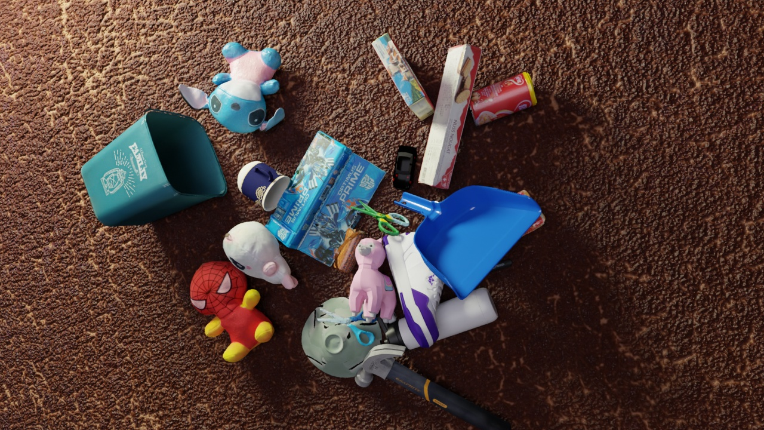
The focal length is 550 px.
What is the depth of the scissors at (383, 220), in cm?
111.9
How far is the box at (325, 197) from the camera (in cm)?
115.2
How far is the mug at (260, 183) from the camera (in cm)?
116.0
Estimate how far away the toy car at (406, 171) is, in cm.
112.2
